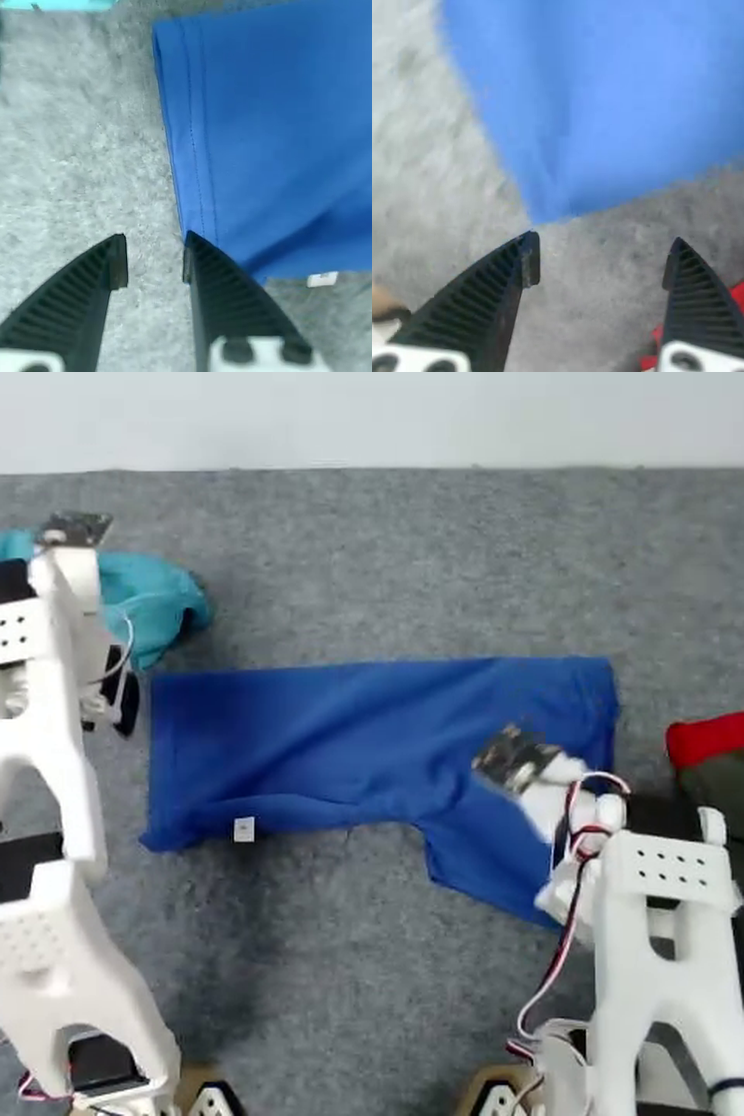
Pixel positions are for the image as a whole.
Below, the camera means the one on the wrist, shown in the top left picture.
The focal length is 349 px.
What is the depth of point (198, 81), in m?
0.160
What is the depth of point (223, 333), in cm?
8.2
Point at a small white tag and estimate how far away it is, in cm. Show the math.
Pixel: (322, 279)
Opposite edges: (307, 281), (337, 278)
Size in pixels = √((337 - 307)² + (281 - 278)²) = 30 px
Actual size ≈ 1.7 cm
Depth = focal length × actual size / size in pixels = 349 × 1.7 / 30 = 19.8 cm
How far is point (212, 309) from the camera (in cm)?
9.1
